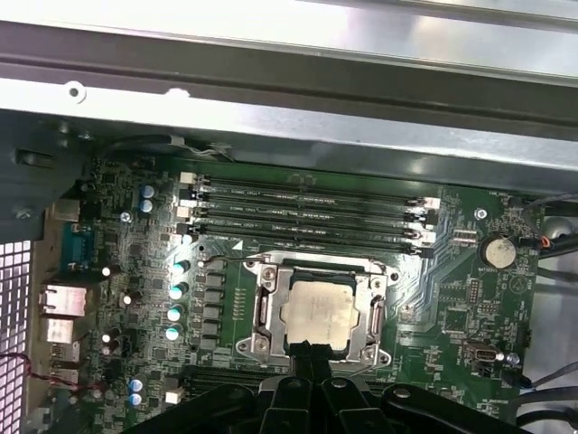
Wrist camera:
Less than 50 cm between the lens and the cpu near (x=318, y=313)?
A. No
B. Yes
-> B
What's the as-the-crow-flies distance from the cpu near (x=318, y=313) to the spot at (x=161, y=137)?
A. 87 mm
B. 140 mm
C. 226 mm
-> B
